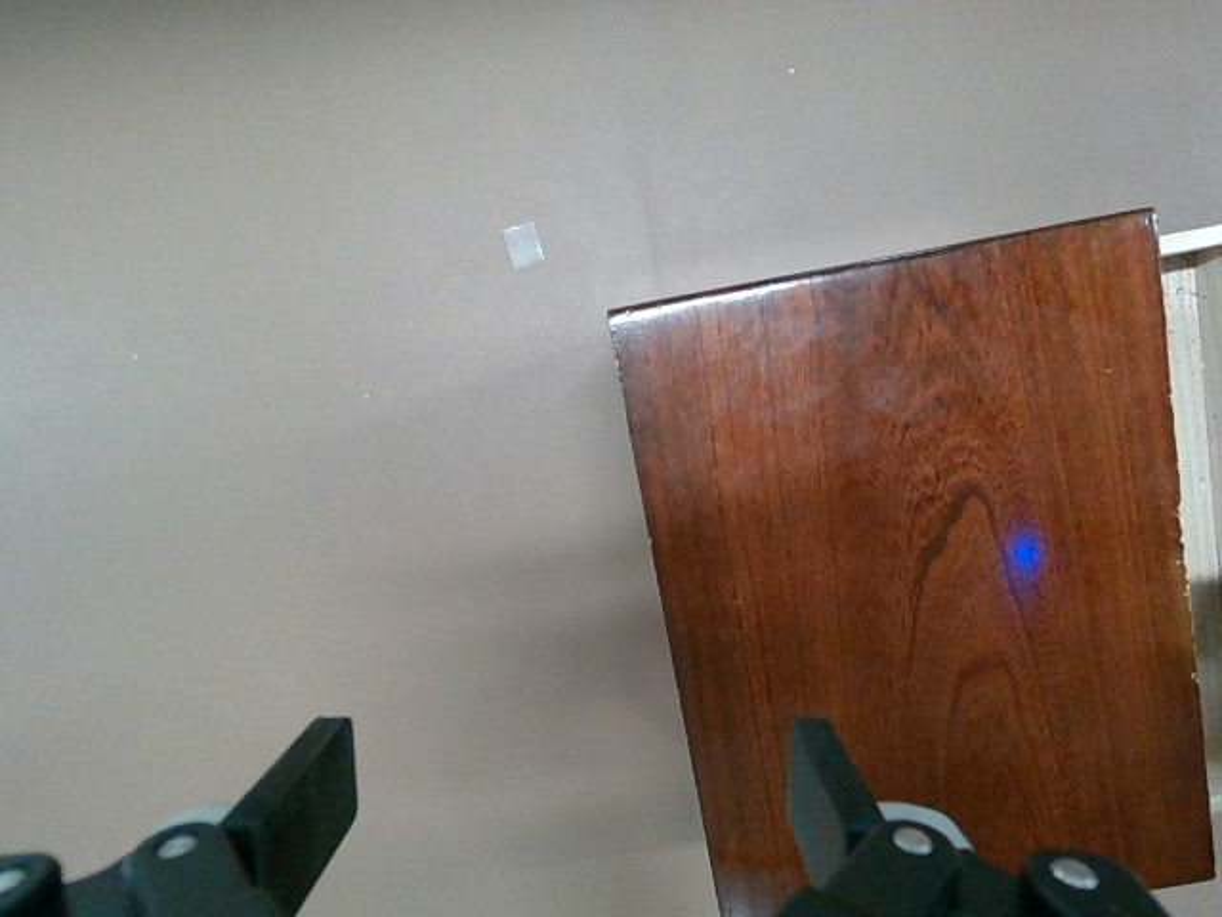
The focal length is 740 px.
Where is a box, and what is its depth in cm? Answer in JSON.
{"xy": [915, 574], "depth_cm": 36.1}
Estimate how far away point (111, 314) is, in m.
0.56
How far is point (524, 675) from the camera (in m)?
0.59
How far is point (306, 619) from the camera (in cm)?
59.3
